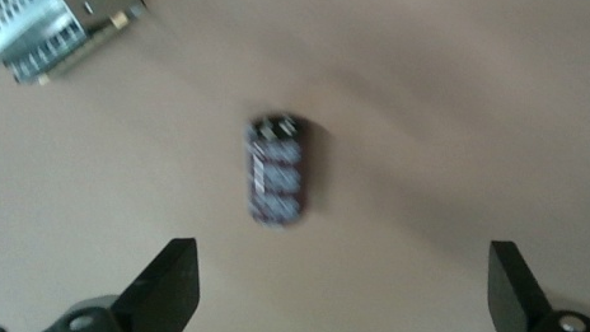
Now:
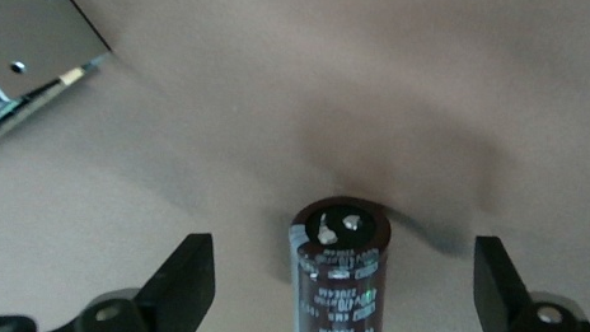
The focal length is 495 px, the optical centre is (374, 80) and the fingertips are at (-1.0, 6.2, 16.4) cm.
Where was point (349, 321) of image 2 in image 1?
[280, 192]
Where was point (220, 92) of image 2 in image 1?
[210, 36]
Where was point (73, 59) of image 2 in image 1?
[120, 8]
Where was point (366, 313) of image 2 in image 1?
[293, 189]
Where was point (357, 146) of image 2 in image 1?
[294, 77]
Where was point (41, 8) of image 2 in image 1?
out of view
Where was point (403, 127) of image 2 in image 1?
[320, 66]
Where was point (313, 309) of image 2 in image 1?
[254, 178]
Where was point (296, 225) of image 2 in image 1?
[249, 126]
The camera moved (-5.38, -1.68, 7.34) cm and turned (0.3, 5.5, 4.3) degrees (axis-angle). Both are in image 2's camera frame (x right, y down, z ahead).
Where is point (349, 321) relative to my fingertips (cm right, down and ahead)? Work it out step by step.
Same point in image 1: (280, 192)
Lens distortion: small
Corrected for the turn = (280, 192) rotated by (-0.3, -5.5, -4.3) degrees = (239, 206)
Disparity in y = 206 - 321 = -115 px
Pixels from centre = 206 - 80 = 126 px
Depth = (focal length × move down - pixels from centre × move ahead) / disparity = (495 × (-1.68) - 126 × 7.34) / (-115) = (-831.6 - 924.84) / (-115) = -1756.44 / (-115) = 15.3 cm
Right of the camera = (x - centre x) × depth / focal length = (349 - 374) × 15.3 / 495 = -0.8 cm
Down from the camera = (y - centre y) × depth / focal length = (321 - 80) × 15.3 / 495 = 7.4 cm
Offset = (right, down, depth) - fingertips = (-0.8, 7.4, 15.3) - (-1.0, 6.2, 16.4) = (0.2, 1.2, -1.1) cm
Between the fingers? maybe
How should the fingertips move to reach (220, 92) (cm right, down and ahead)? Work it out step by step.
Same point in image 1: (210, 36)
Lens distortion: small
Corrected for the turn = (210, 36) rotated by (-0.3, -5.5, -4.3) degrees = (153, 52)
Disparity in x = 153 - 220 = -67 px
Pixels from centre = 153 - 374 = -221 px
Depth = (focal length × move right - pixels from centre × move ahead) / disparity = (495 × (-5.38) - (-221) × 7.34) / (-67) = (-2663.1 - (-1622.14)) / (-67) = -1040.96 / (-67) = 15.5 cm
Right of the camera = (x - centre x) × depth / focal length = (220 - 374) × 15.5 / 495 = -4.8 cm
Down from the camera = (y - centre y) × depth / focal length = (92 - 80) × 15.5 / 495 = 0.4 cm
Offset = (right, down, depth) - fingertips = (-4.8, 0.4, 15.5) - (-1.0, 6.2, 16.4) = (-3.8, -5.8, -0.9) cm
Between the fingers? no
